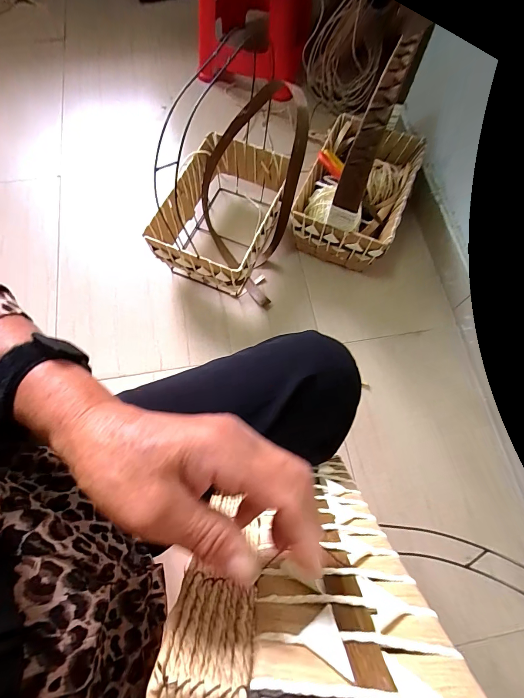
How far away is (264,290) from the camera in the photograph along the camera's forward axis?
85.8cm

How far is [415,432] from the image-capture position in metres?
0.76

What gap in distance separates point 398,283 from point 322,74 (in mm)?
719

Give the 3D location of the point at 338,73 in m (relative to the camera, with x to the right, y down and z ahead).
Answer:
(0.236, -0.850, 1.056)

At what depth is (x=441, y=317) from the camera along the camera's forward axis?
2.727 feet

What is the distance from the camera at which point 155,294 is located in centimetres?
85.4

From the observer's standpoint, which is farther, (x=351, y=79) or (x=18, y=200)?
(x=351, y=79)

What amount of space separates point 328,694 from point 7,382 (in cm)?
22.2

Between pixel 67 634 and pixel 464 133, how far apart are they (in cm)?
102.1

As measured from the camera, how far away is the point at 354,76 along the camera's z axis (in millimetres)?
1048

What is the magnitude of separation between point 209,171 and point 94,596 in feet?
2.85

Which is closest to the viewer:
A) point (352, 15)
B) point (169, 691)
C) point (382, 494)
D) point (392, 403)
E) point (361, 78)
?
point (169, 691)

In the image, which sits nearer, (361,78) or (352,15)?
(352,15)

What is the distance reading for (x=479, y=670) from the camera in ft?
2.04

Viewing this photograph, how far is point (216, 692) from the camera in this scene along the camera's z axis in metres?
0.15

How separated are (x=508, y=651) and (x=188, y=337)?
88.4cm

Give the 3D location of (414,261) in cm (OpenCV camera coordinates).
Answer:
(39.7, -22.8, 89.2)

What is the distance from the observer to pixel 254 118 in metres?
1.10

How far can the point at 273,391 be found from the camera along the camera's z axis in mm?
331

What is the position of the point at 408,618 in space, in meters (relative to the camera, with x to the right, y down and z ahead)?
(0.081, 0.149, 0.189)

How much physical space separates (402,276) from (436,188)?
0.750ft

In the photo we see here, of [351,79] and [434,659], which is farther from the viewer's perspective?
[351,79]

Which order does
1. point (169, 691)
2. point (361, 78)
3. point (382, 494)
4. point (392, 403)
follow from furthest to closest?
point (361, 78) → point (392, 403) → point (382, 494) → point (169, 691)
